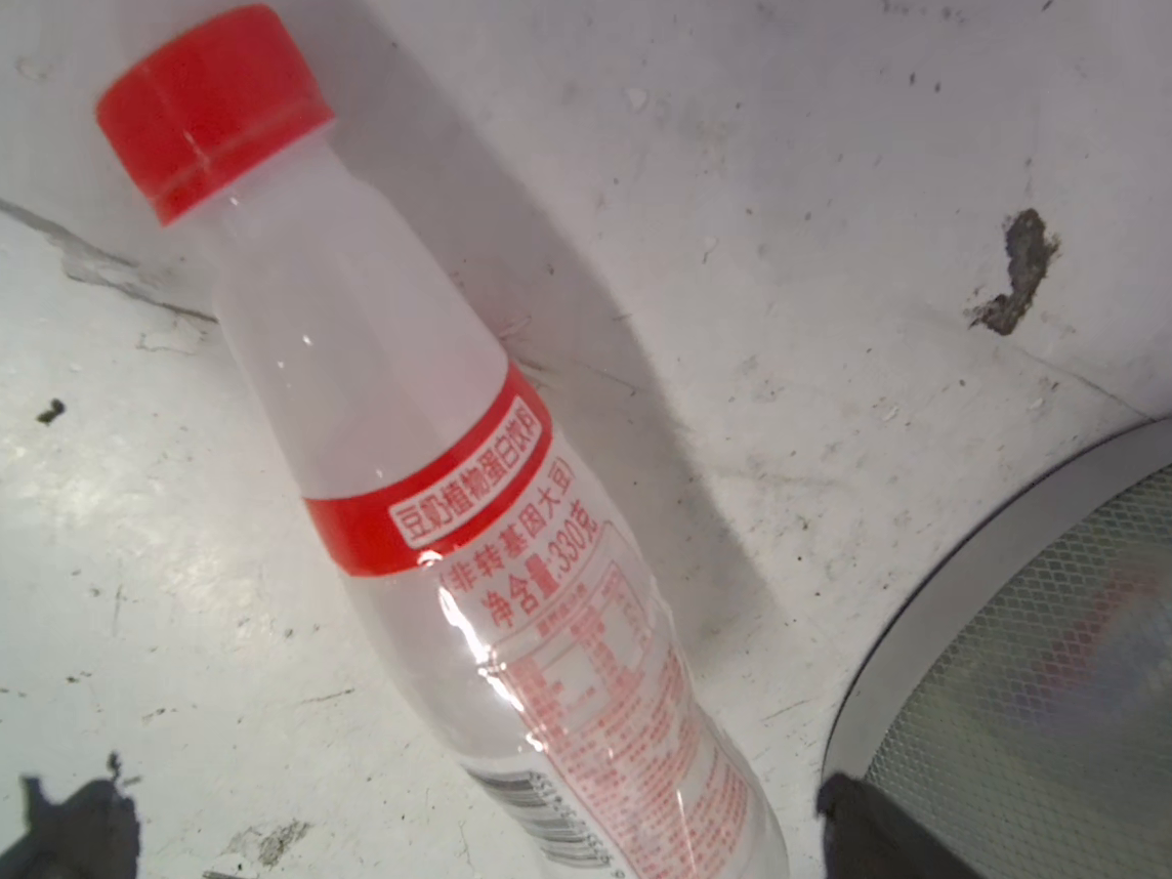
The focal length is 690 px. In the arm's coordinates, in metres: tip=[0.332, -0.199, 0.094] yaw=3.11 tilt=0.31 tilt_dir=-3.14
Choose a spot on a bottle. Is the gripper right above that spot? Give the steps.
Bottle: pixel (502, 587)
Going straight down, the gripper lands at: (443, 695)
Error right in the picture ~ 0.010 m
Error up in the picture ~ 0.018 m
Picture right, in the arm's axes = (cos(yaw), sin(yaw)) = (cos(3.11), sin(3.11)) = (-1.000, 0.032)
Picture up, in the arm's axes = (-sin(yaw), cos(yaw)) = (-0.032, -1.000)
Move = error right * picture right + error up * picture up = 0.010 * (-1.000, 0.032) + 0.018 * (-0.032, -1.000) = (-0.011, -0.018) m
New position = tip + move = (0.332, -0.199) + (-0.011, -0.018) = (0.321, -0.217) m
Distance to move = sqrt((-0.011)**2 + (-0.018)**2) = 0.021 m
Lined up (within 0.02 m)? 0.021 >= 0.02, so no
